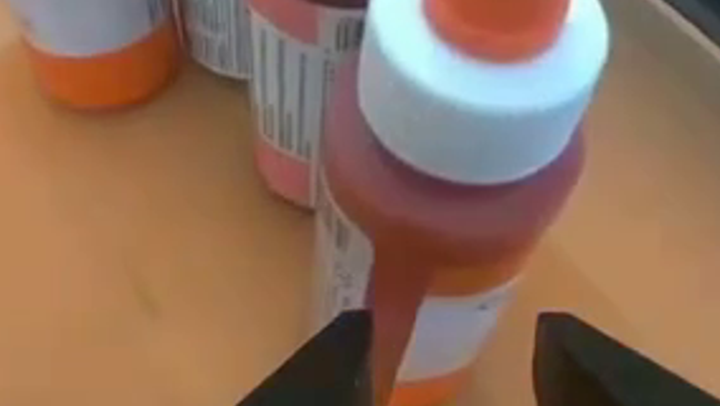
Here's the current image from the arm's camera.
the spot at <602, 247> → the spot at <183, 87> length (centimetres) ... 10.5
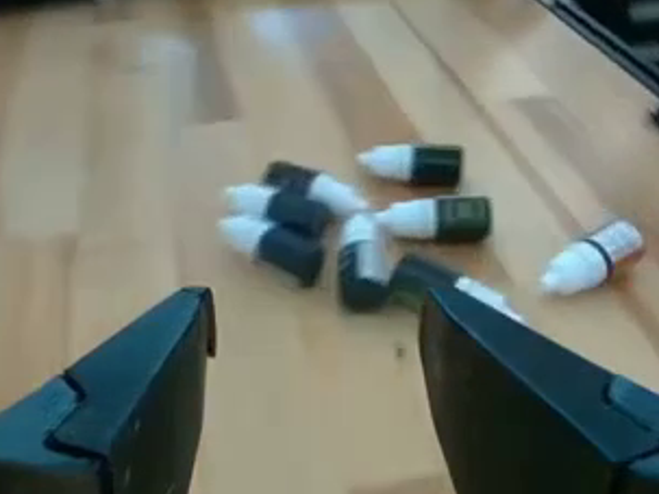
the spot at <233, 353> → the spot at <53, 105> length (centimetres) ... 22.4
